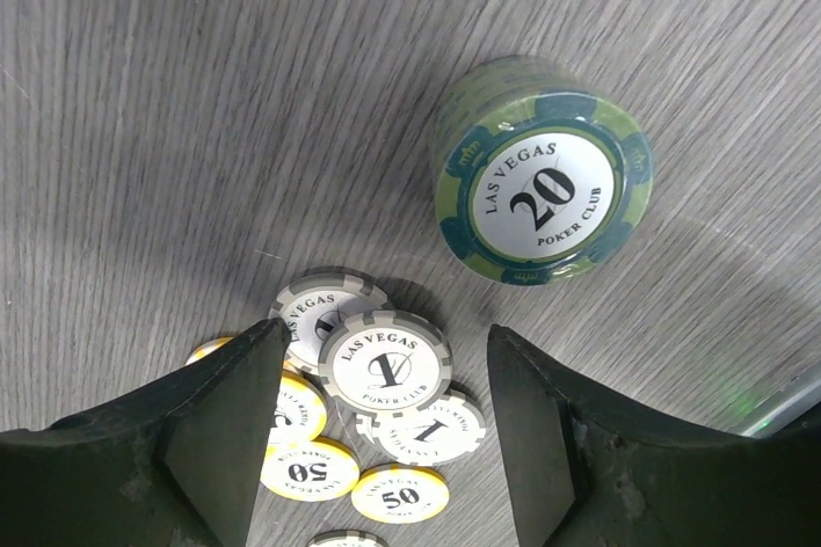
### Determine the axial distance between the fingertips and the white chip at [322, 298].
0.006 metres.

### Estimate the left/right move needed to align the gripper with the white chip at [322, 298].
0.017 metres left.

